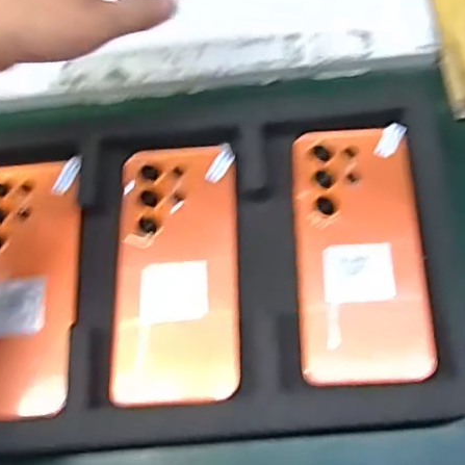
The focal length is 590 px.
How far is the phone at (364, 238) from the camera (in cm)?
38.7
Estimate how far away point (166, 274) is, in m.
0.38
